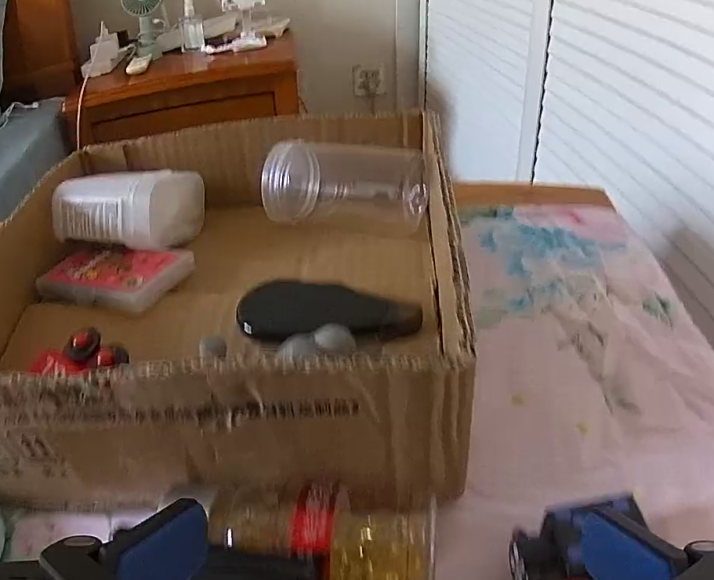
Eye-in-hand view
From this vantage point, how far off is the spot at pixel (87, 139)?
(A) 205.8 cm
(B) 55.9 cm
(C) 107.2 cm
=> C
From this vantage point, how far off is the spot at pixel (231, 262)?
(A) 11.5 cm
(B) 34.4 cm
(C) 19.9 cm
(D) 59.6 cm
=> B
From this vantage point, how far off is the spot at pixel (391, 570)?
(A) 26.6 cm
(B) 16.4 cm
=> B
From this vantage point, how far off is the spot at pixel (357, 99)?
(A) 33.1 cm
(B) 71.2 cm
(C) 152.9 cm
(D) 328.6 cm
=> C
